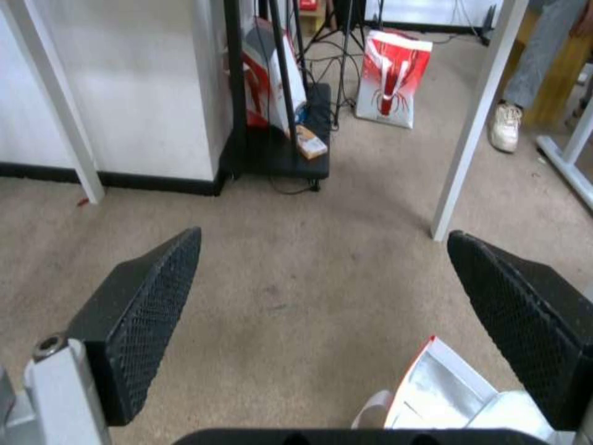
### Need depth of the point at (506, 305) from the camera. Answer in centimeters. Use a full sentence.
In camera coordinates, the point at (506, 305) has a depth of 8.9 cm.

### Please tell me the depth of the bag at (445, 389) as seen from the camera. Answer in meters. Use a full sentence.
The bag at (445, 389) has a depth from the camera of 0.435 m.

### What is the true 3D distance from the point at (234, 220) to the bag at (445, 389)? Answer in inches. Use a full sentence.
The distance from the point at (234, 220) to the bag at (445, 389) is 29.2 in.

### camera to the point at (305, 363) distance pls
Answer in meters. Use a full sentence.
The distance from the camera to the point at (305, 363) is 0.711 m.

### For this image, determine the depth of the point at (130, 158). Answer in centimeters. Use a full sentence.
The z-distance from the camera to the point at (130, 158) is 104.5 cm.

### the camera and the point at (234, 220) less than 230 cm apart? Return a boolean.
True

